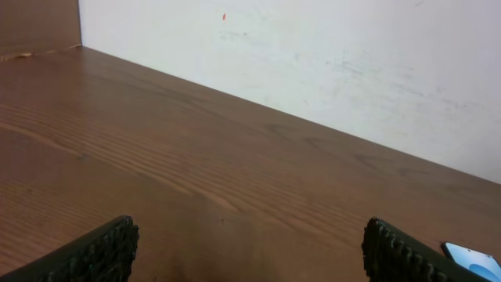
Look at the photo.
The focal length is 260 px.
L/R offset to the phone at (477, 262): right 31.2 cm
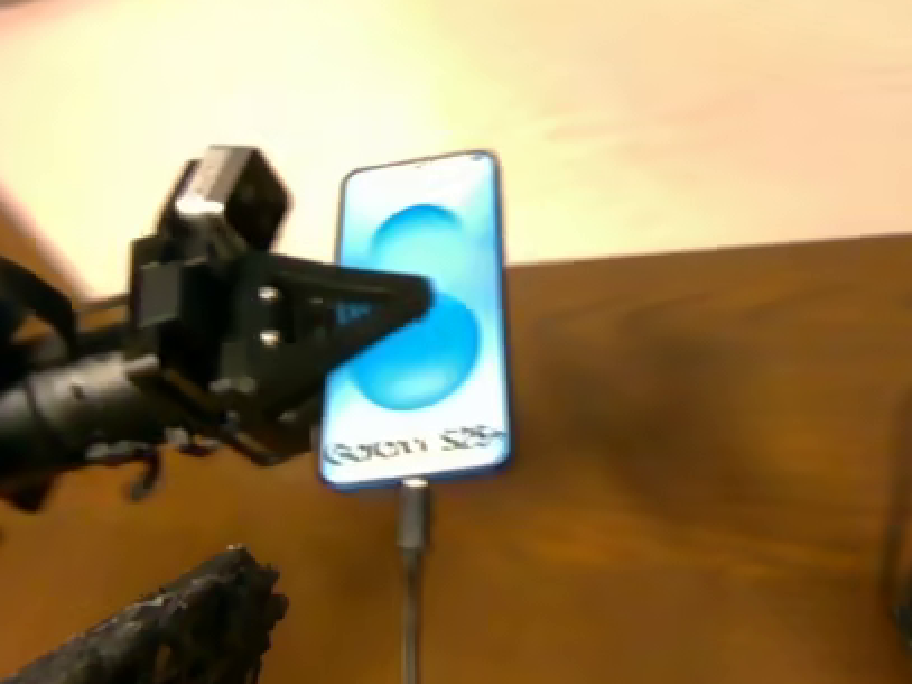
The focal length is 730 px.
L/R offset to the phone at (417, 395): left 5.9 cm
